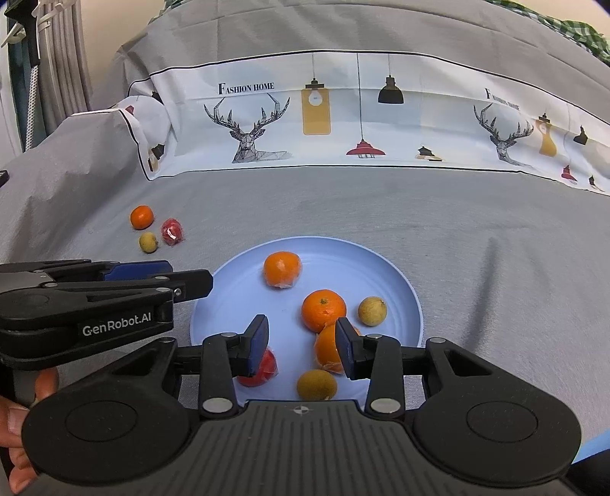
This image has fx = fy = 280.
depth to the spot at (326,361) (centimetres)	19.9
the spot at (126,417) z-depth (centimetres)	4.6
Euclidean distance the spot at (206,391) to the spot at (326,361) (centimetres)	14.9
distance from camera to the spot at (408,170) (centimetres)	49.5
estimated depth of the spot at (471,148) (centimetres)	55.5
